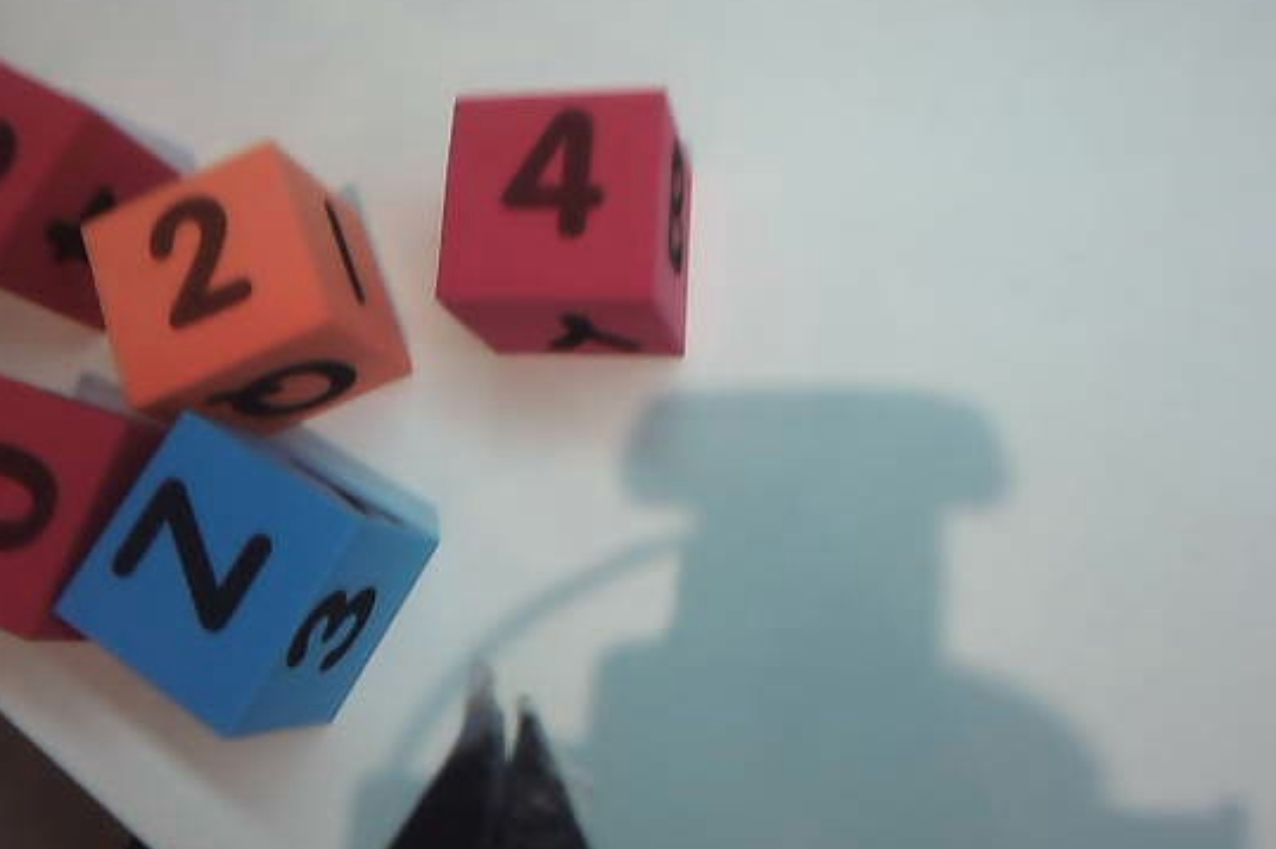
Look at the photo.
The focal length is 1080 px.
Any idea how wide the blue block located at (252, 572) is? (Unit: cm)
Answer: 7cm
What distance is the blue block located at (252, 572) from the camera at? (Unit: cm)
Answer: Close to 22cm.
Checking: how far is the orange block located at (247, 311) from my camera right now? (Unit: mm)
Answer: The camera is 241mm from the orange block located at (247, 311).
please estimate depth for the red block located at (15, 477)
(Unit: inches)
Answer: 9in or so.
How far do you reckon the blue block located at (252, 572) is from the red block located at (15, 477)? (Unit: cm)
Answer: My estimate is 6cm.
